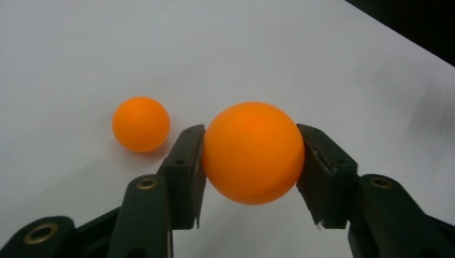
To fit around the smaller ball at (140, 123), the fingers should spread 4 cm.
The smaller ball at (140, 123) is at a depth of 15 cm.
